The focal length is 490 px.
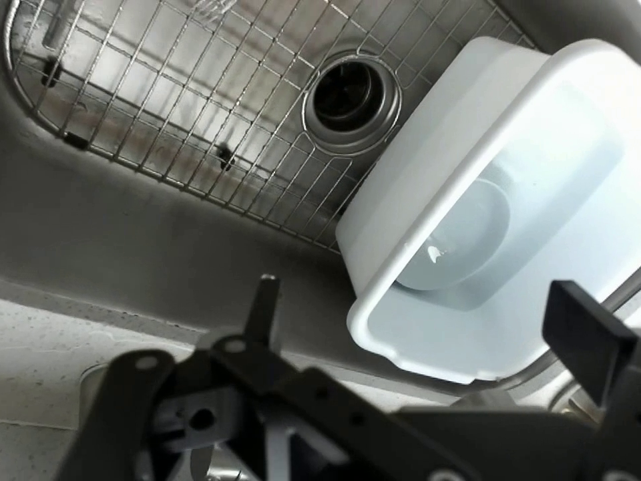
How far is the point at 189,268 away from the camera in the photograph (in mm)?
491

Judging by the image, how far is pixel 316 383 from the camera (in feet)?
0.308

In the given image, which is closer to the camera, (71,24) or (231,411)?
(231,411)

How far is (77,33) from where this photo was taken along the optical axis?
0.425 metres

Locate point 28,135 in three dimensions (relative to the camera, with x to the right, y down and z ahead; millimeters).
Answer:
(-274, -98, 460)

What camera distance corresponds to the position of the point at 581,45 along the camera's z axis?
0.384 metres

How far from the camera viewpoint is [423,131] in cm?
52.3

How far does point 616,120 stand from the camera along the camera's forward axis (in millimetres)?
461

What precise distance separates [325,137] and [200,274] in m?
0.218

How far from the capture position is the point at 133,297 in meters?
0.411

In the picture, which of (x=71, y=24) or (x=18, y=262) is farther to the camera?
(x=71, y=24)

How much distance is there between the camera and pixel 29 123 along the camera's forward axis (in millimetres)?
459

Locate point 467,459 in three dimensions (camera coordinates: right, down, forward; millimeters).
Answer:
(25, 37, 83)

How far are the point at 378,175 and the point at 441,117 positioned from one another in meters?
0.105

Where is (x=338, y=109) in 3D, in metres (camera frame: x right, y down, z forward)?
(0.021, -0.155, 0.580)

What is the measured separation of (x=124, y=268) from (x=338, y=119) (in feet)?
0.977

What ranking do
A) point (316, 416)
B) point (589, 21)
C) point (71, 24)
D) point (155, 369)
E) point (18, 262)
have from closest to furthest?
point (316, 416) → point (155, 369) → point (18, 262) → point (71, 24) → point (589, 21)

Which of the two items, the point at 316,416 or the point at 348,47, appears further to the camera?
the point at 348,47

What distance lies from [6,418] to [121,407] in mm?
388

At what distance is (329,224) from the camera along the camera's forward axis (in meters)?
0.666

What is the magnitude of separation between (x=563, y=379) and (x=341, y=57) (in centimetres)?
49.0

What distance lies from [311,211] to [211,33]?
0.845ft

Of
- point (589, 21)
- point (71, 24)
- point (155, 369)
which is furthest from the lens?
point (589, 21)
